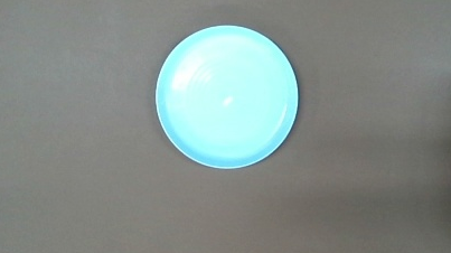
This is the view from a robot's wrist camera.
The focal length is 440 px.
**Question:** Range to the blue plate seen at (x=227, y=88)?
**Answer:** approximately 578 millimetres

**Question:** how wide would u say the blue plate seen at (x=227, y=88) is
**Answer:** approximately 187 millimetres

